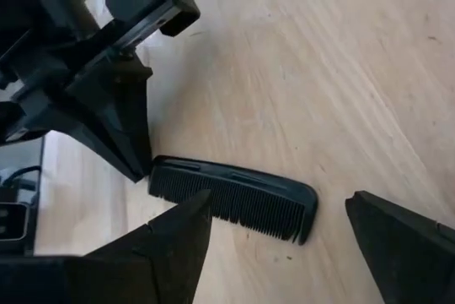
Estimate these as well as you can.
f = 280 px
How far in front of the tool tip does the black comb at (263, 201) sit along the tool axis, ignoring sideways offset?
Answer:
0.022 meters.
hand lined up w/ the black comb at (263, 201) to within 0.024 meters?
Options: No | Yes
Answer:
Yes
